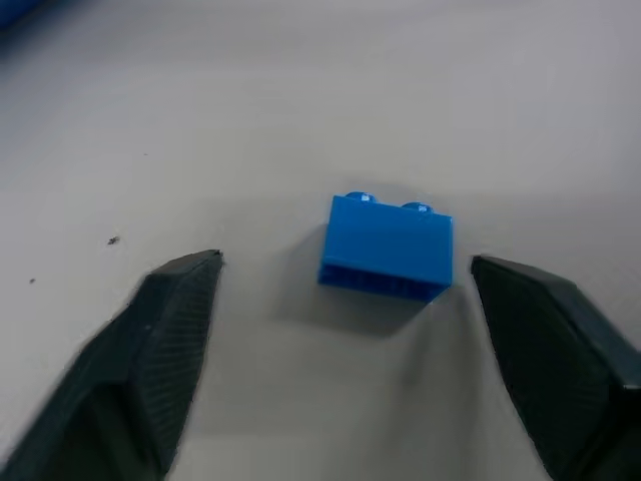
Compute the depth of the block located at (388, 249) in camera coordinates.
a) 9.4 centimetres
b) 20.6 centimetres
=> a) 9.4 centimetres
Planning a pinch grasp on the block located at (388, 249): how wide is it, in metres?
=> 0.030 metres
